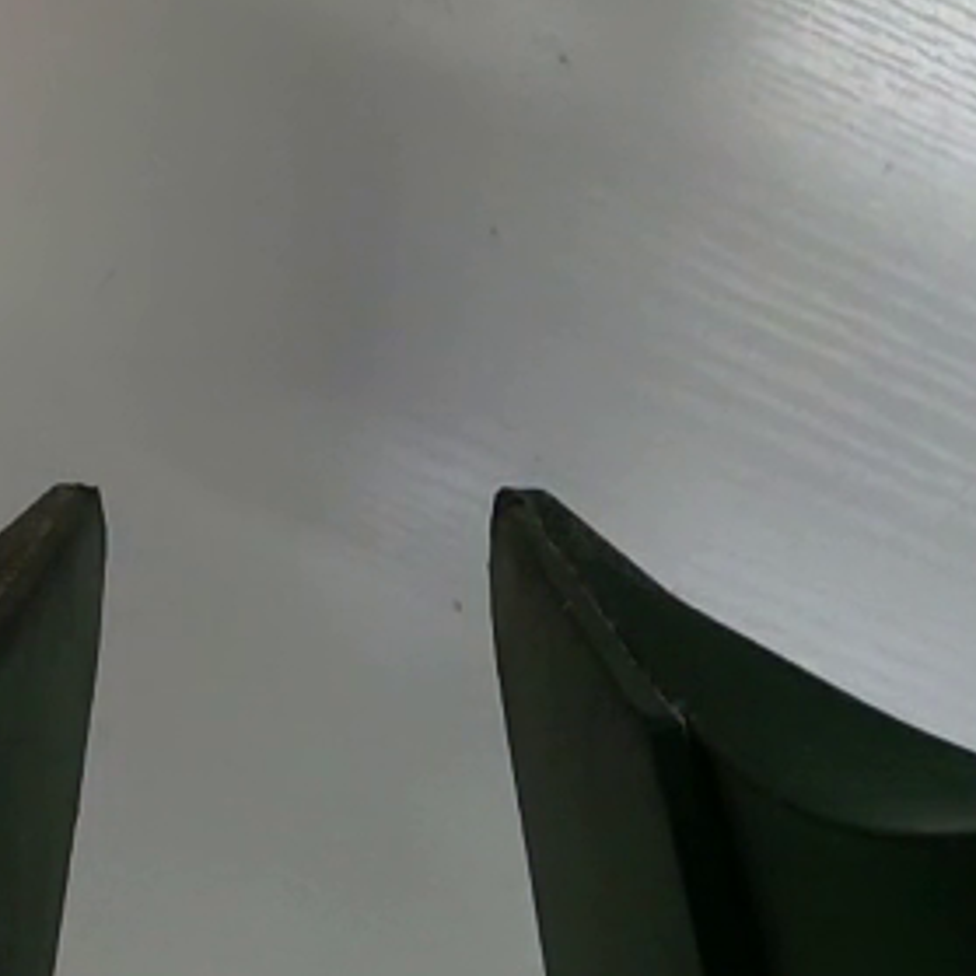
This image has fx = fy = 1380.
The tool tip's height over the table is 0.112 meters.
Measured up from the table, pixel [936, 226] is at 0.000 meters.
